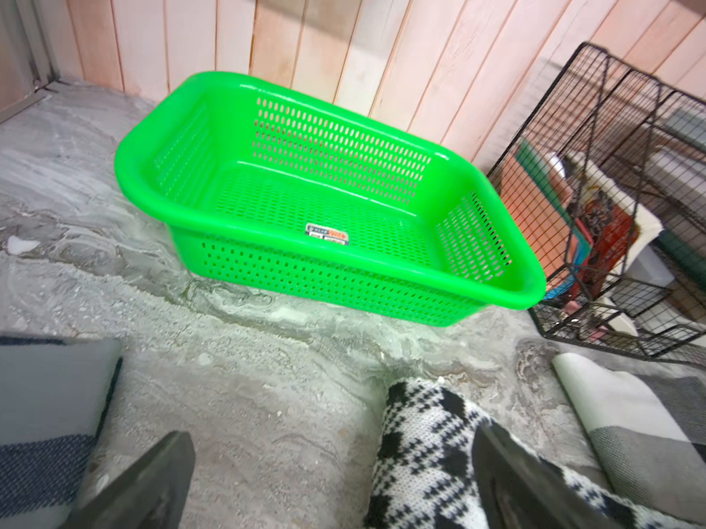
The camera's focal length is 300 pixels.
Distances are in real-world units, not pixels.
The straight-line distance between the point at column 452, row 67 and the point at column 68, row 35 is 57 cm.
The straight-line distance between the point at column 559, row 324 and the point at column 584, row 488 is 19 cm.
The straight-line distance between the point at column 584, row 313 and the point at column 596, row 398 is 9 cm.
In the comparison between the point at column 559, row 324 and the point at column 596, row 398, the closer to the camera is the point at column 596, row 398.
